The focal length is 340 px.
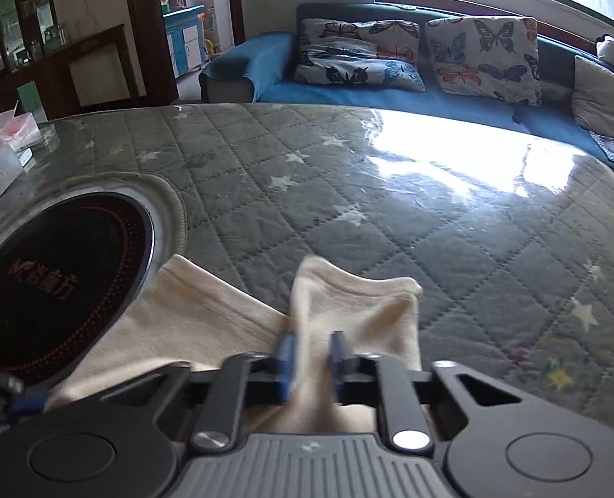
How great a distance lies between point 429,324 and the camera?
18.7 cm

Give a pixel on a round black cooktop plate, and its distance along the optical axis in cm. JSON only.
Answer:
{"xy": [58, 275], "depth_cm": 23.3}

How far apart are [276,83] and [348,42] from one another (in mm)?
430

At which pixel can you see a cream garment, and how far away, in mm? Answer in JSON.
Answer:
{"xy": [200, 321], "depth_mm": 188}

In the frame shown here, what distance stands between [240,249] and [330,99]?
1200 millimetres

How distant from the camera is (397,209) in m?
0.26

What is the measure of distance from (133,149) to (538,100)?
1.80 meters

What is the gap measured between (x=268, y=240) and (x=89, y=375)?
0.495ft

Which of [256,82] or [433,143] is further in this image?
[256,82]

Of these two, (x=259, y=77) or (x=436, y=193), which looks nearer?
(x=436, y=193)

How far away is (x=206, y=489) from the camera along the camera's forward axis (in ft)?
0.14

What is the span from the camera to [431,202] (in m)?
0.27

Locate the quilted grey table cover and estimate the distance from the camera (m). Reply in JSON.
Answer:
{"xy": [402, 216], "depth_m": 0.256}

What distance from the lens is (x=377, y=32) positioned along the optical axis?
1403 mm

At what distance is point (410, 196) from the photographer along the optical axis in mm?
272

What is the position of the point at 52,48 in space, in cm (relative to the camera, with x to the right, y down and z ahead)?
(-188.3, -150.2, 166.3)

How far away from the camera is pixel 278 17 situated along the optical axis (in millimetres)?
1633

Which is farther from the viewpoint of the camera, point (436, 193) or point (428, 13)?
point (428, 13)

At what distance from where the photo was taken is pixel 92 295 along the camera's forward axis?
217mm

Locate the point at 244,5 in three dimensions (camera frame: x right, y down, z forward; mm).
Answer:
(-367, -1432, 1609)
